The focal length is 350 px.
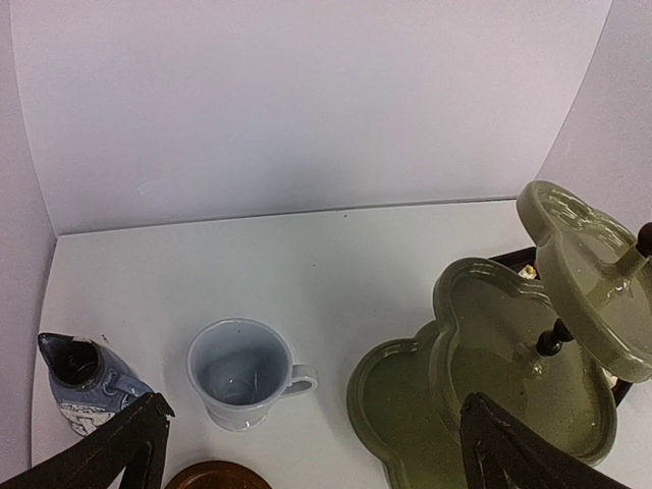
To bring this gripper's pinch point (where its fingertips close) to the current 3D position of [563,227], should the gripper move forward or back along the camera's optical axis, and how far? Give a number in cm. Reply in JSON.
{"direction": "forward", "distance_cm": 13.2}

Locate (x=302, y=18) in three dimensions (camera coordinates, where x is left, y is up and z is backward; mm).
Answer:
(19, 287, -391)

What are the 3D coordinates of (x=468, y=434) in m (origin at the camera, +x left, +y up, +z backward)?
(-0.046, -0.059, -0.087)

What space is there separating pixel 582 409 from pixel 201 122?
55.7 centimetres

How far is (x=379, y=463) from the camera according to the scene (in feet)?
0.981

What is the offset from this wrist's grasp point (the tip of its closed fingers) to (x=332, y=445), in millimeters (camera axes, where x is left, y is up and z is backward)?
(-16, -156, -216)

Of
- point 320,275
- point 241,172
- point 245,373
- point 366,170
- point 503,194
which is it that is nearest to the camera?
point 245,373

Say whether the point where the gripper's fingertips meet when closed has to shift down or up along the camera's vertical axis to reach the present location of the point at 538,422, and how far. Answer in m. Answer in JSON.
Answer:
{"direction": "down", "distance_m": 0.097}

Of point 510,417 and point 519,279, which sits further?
point 519,279

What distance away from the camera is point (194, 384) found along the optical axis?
24.0cm

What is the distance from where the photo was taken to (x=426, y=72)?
0.513 metres

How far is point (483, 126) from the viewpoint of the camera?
646mm

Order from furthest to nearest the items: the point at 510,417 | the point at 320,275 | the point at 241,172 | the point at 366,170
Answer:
the point at 366,170
the point at 241,172
the point at 320,275
the point at 510,417

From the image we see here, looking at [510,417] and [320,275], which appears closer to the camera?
[510,417]

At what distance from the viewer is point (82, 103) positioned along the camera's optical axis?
1.158ft

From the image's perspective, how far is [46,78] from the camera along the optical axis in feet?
1.015

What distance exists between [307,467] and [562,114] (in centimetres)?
96.3

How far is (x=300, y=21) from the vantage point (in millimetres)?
394

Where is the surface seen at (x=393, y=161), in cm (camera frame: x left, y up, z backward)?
(-14.2, 14.3, -62.2)

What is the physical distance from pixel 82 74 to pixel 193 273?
30.2 cm

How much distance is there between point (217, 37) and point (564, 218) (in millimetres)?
428

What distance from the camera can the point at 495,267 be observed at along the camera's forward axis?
33.8 cm

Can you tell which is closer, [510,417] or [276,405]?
[510,417]

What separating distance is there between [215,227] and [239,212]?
62mm

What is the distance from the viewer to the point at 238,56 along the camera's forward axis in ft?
1.310

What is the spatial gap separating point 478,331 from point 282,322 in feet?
0.760

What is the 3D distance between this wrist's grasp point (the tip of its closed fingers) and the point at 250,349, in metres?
0.227
